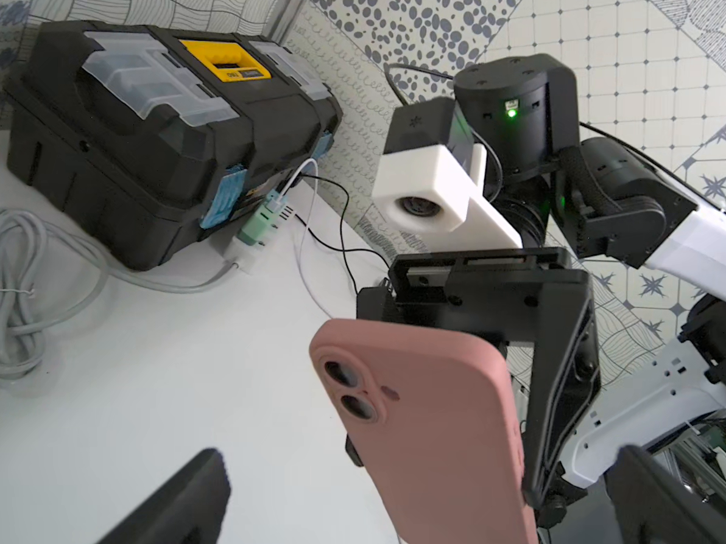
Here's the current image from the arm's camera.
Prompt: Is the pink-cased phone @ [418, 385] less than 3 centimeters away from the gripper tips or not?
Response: No.

